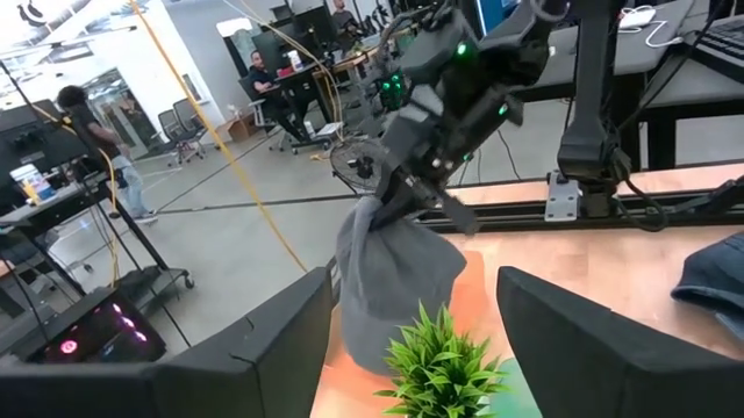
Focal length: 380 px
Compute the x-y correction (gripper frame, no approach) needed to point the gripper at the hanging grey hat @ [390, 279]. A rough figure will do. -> 0.01 m right / 0.16 m down
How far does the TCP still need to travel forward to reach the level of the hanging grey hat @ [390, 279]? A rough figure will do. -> 0.28 m
